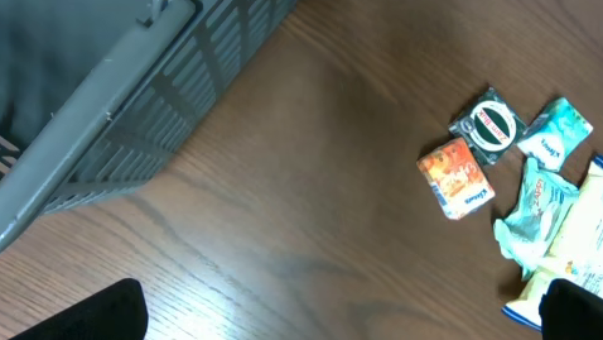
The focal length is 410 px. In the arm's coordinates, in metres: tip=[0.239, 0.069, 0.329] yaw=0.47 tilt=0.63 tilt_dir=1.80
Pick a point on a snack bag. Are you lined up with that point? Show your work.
Snack bag: at (526, 231)
Where the gripper would land if it went straight down: (282, 238)
Offset right in the picture ~ 0.258 m
Offset up in the picture ~ 0.008 m
Picture right, in the arm's axes = (cos(yaw), sin(yaw)) = (cos(0.47), sin(0.47)) = (0.892, 0.453)
Picture up, in the arm's axes = (-sin(yaw), cos(yaw)) = (-0.453, 0.892)
Move = offset right * picture right + offset up * picture up = 0.258 * (0.892, 0.453) + 0.008 * (-0.453, 0.892) = (0.227, 0.124) m
New position = tip + move = (0.239, 0.069) + (0.227, 0.124) = (0.466, 0.193) m
Length of the move = sqrt(0.227**2 + 0.124**2) = 0.259 m
Lined up (within 0.02 m)? 0.259 >= 0.02, so no
